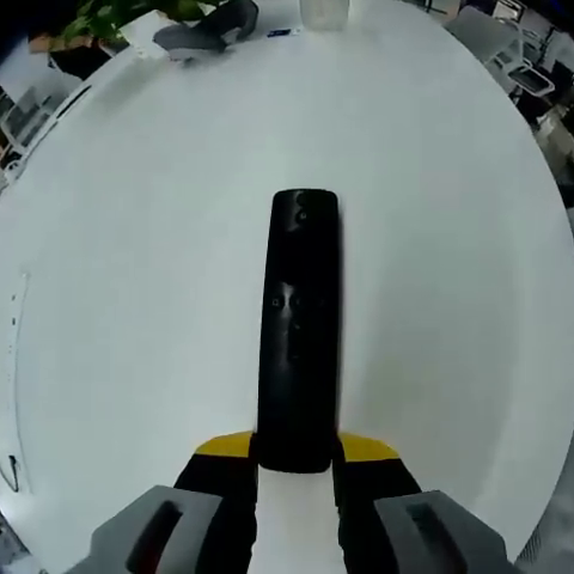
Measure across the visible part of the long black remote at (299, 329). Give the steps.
Physical span ≈ 3.6 cm
Edge pixels: (262, 328), (338, 332)
Span in the image = √((338 - 262)² + (332 - 328)²) = 76 px
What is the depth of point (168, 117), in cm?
17.8
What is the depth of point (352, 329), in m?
0.133
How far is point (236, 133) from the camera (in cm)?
16.4
